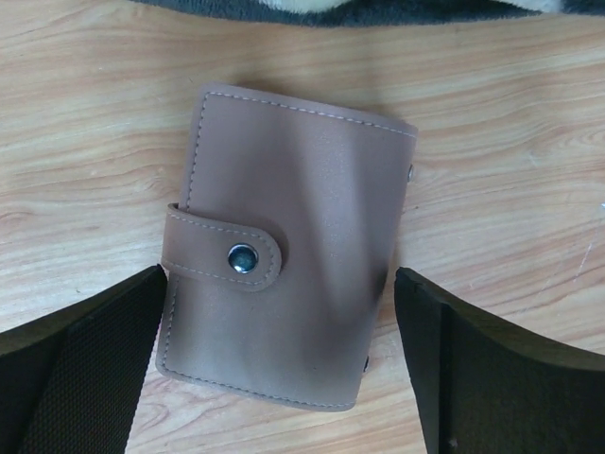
depth from camera for point (260, 161)
Spell it out.

Five inches

Depth of point (259, 116) from the viewer? Spell it out.

Five inches

Need depth of point (132, 184) from the camera. Spell it out.

Six inches

How far is point (260, 161) away from point (130, 208)? Spell it out.

Two inches

Depth reading at point (154, 292)? Spell it out.

Five inches

If I'm looking through this camera, how far away is point (182, 101)? Spell it out.

Six inches

distance camera point (15, 221)
Spell it out.

Six inches

If I'm looking through this camera, how far away is point (130, 208)? Spell it out.

Six inches

